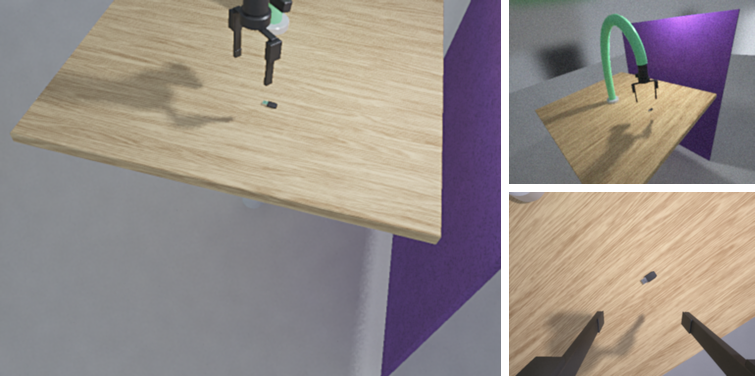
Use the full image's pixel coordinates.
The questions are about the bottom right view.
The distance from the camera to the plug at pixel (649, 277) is 214 millimetres.
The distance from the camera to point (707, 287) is 227 millimetres.
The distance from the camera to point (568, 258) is 213 millimetres.
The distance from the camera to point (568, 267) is 217 millimetres.
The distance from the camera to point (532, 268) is 216 millimetres.
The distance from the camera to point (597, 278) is 221 millimetres.
